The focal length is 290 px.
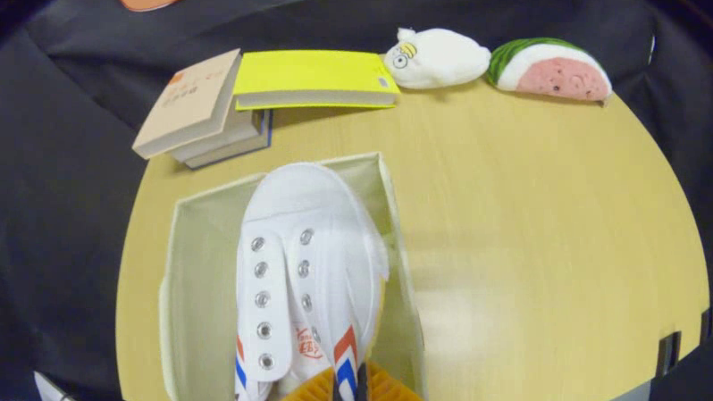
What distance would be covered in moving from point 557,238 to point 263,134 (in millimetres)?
477

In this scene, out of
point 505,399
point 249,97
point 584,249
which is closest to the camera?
point 505,399

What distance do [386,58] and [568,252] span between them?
47.7cm

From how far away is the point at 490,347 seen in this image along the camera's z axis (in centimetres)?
26.0

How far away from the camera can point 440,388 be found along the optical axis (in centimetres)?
24.5

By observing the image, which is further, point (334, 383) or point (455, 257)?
point (455, 257)

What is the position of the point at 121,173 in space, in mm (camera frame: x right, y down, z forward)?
(-708, -140, 660)

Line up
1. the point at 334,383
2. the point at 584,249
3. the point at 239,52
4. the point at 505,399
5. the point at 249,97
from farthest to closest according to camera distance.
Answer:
the point at 239,52 > the point at 249,97 > the point at 584,249 > the point at 505,399 > the point at 334,383

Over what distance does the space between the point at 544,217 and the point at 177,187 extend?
2.017 feet

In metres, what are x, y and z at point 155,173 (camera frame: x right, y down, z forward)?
(-0.440, -0.092, 0.522)

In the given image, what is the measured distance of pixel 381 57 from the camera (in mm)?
524

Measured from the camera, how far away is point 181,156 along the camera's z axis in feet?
1.396

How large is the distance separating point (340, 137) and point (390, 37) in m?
0.367

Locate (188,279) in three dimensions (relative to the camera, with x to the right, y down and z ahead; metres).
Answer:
(-0.157, 0.078, 0.226)

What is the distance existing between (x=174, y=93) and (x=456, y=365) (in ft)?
2.179

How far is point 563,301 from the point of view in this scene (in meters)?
0.267

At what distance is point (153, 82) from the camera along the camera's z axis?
0.571 metres

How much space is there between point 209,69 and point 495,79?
1.759ft

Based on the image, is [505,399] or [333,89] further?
[333,89]

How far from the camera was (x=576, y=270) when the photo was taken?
11.20 inches

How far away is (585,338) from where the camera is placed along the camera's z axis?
0.747ft

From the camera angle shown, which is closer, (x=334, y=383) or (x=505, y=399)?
(x=334, y=383)

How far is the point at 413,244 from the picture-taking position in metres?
0.349
